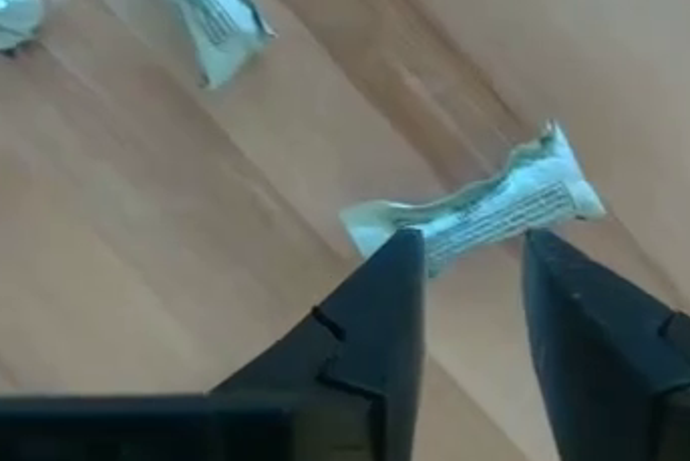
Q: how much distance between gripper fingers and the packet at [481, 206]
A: About 0.042m
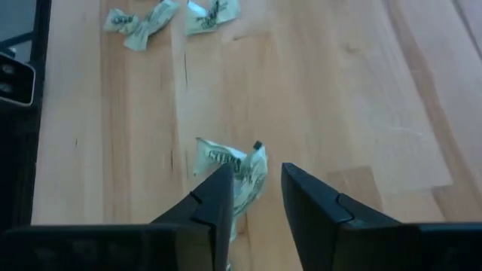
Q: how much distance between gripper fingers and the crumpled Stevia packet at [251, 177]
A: About 0.054m
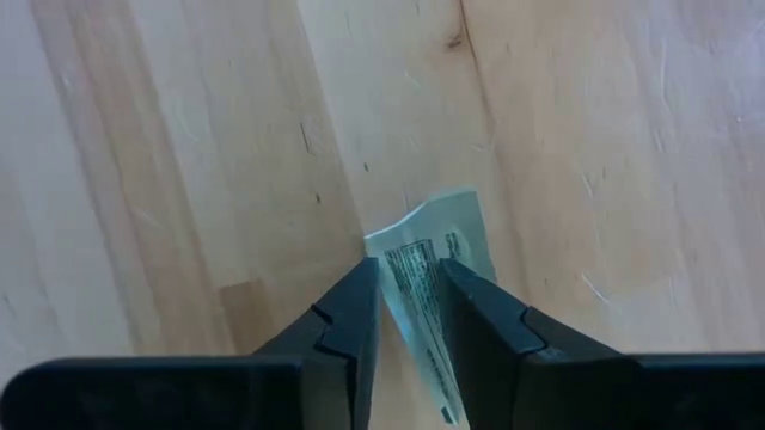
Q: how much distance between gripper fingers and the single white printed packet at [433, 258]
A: About 0.007m
